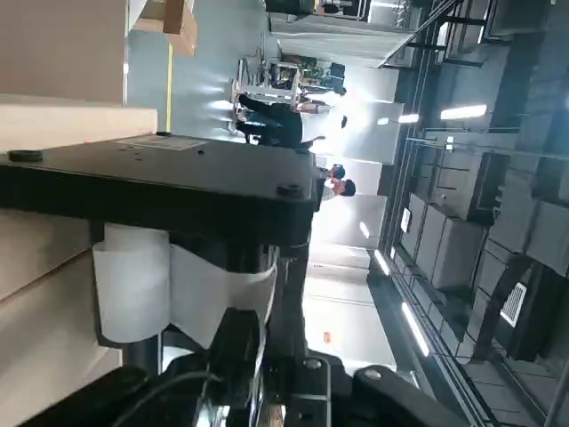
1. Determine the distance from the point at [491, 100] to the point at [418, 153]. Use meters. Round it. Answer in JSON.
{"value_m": 1.9}
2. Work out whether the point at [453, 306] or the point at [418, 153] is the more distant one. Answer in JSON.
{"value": "point at [418, 153]"}
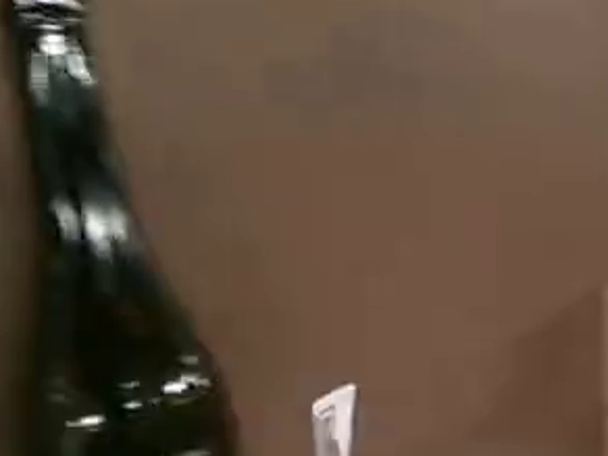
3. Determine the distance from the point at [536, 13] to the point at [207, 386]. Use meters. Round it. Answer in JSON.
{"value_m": 0.3}
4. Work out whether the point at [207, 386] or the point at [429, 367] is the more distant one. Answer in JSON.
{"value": "point at [429, 367]"}
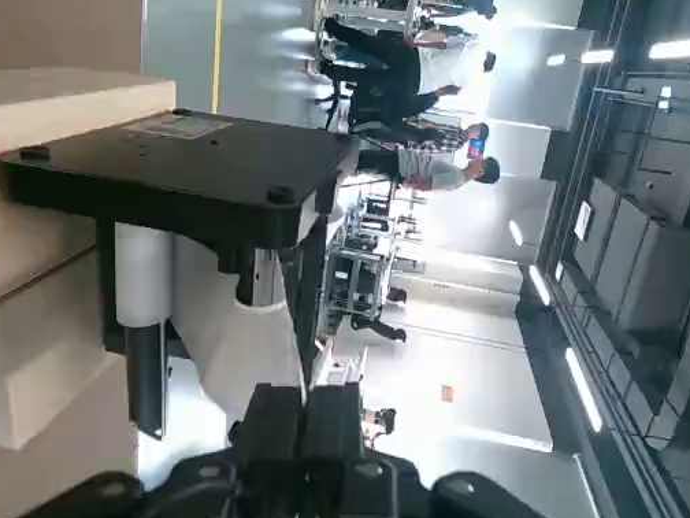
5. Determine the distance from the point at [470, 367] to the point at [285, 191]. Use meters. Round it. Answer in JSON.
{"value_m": 6.3}
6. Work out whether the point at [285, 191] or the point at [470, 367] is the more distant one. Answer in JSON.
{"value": "point at [470, 367]"}
